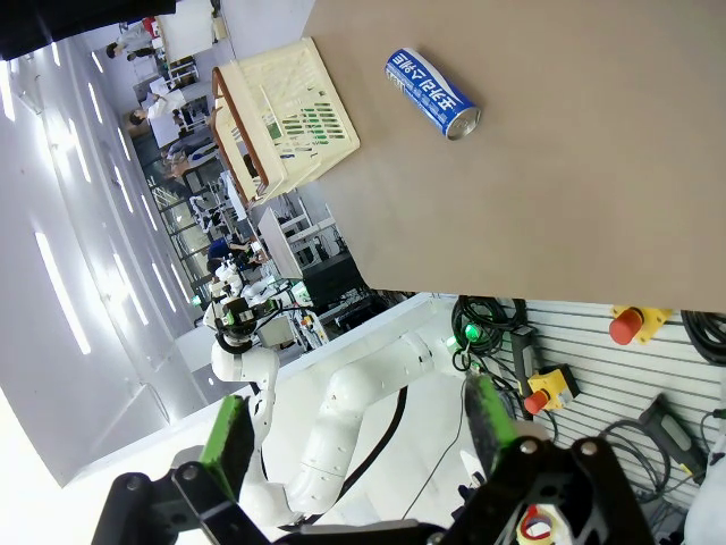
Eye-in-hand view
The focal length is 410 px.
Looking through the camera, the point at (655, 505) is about 1.9 feet away.
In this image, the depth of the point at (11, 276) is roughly 7.0 feet.
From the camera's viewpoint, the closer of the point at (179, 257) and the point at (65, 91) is the point at (65, 91).
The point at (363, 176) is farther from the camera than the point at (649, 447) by 0.8 feet.
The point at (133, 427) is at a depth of 9.6 feet.
